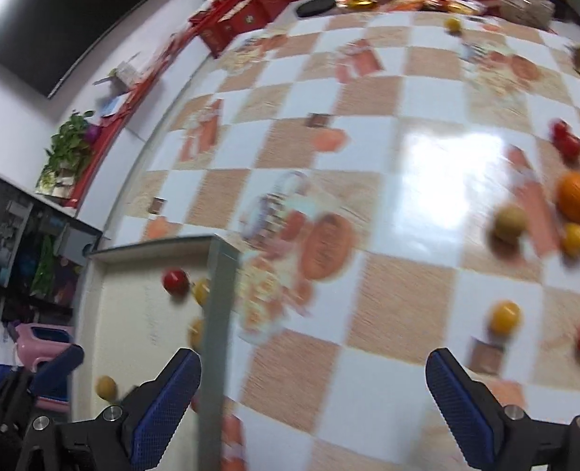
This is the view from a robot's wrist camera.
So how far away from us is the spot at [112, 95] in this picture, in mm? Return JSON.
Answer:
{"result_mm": 1445}
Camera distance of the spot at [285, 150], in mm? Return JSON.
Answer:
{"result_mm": 267}
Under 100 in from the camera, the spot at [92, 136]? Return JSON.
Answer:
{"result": true}
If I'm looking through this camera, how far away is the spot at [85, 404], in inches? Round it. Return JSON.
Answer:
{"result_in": 9}
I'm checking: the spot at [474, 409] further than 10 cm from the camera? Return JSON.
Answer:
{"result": false}
